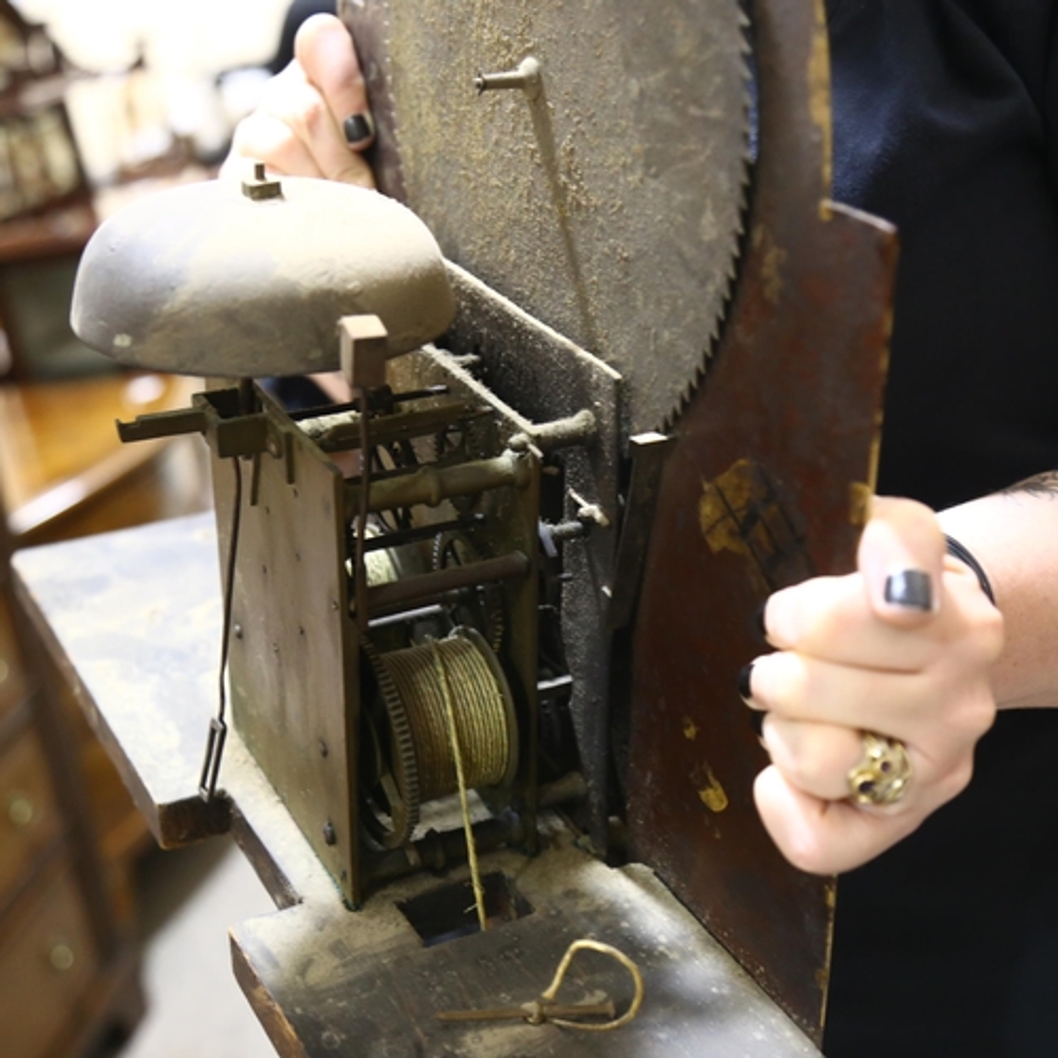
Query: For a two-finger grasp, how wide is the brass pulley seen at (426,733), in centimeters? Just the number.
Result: 5.4
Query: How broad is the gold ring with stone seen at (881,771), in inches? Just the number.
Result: 0.7
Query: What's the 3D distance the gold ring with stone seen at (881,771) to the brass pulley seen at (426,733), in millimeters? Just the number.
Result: 190
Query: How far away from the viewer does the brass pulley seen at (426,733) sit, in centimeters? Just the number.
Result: 68.7
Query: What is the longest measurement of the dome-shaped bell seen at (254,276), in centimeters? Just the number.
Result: 10.9
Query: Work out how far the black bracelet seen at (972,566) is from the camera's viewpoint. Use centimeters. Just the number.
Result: 59.8
